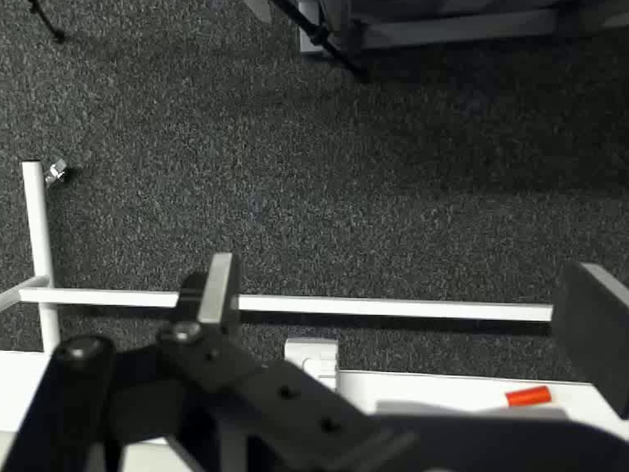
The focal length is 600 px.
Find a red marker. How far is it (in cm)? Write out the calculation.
Pixel: (527, 397)
Endpoints: (506, 401), (550, 393)
Span in the image = √((550 − 506)² + (401 − 393)²) = 45 px
Actual span ≈ 4.4 cm
Depth = focal length × actual span / span in the image = 600 × 4.4 / 45 = 58.7 cm
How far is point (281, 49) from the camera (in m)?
1.18
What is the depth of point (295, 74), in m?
1.19
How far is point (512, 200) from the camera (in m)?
1.19
